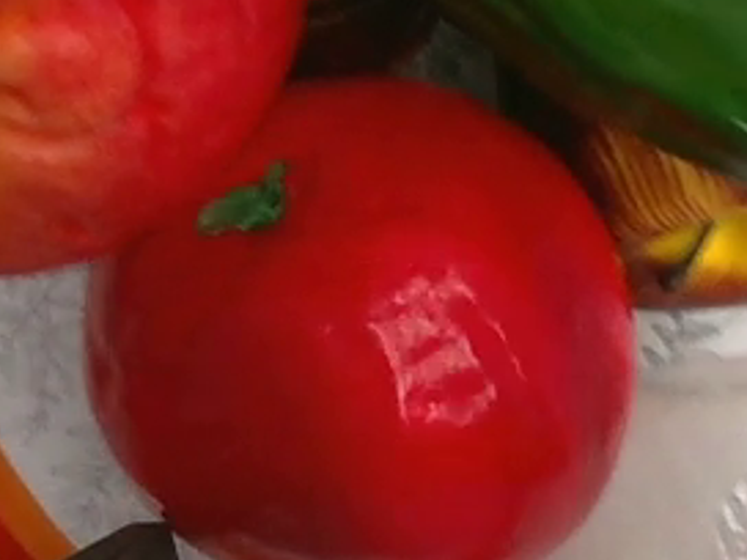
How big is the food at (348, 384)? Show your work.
True size ≈ 7.2 cm
Opposite edges: (185, 537), (571, 178)
Size in the image = √((571 − 185)² + (537 − 178)²) = 527 px
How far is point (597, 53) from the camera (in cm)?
12.6
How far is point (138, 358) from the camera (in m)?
0.136
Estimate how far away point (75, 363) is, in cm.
20.5
